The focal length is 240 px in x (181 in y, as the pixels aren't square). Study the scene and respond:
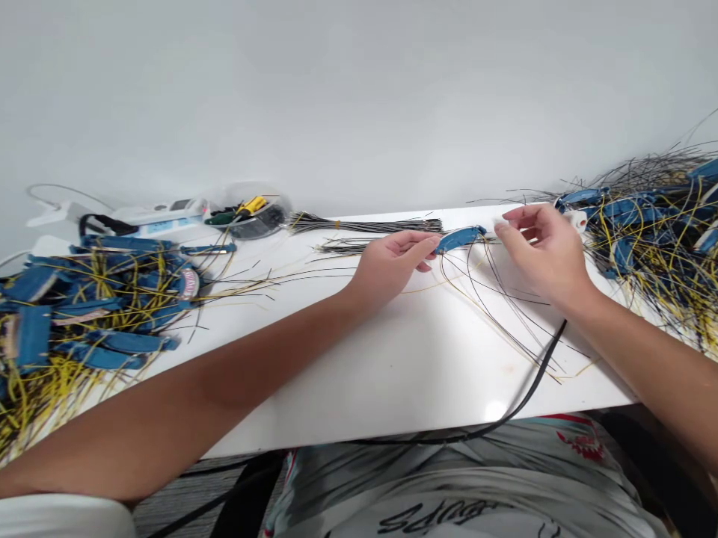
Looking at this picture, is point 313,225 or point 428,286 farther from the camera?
point 313,225

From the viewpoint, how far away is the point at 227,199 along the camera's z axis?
19.45 inches

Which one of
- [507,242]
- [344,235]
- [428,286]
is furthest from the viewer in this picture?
[344,235]

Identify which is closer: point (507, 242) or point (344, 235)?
point (507, 242)

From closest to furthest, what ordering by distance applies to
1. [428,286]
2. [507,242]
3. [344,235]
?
1. [507,242]
2. [428,286]
3. [344,235]

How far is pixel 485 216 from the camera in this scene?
0.370 m

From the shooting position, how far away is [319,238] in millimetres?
409

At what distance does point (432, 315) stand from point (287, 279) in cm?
21.2

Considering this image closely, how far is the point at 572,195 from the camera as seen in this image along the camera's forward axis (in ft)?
1.071

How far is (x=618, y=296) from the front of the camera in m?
0.232

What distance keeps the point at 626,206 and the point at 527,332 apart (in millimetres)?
312

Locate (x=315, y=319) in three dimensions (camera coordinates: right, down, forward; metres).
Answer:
(-0.040, 0.068, 0.259)

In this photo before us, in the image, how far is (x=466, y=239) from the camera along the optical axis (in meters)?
0.281

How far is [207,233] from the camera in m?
0.438

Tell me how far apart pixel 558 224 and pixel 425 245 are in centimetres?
14.4

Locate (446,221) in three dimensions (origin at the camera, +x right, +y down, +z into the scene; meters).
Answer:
(0.149, -0.110, 0.379)

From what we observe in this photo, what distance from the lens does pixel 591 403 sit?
183 mm

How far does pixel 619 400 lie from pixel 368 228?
1.373 ft

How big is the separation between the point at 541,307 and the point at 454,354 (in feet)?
0.441

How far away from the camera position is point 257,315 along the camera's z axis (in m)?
0.342

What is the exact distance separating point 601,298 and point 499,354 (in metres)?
0.130

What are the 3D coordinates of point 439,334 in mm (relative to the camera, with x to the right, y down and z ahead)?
(94, 102, 261)

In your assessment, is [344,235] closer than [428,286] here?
No
